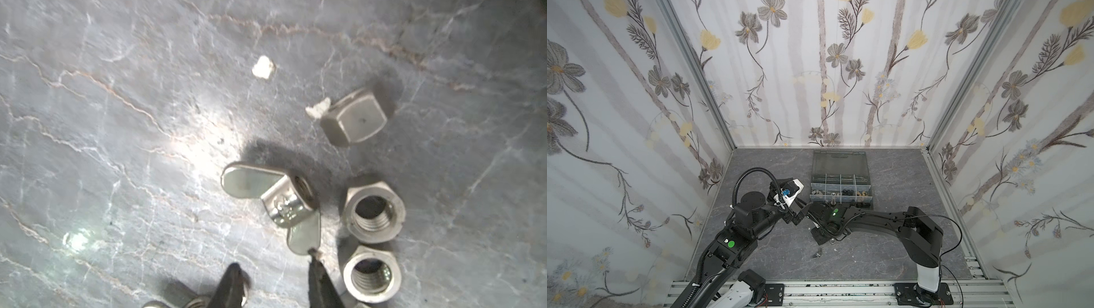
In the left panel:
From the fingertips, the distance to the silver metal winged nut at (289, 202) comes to 0.03 meters.
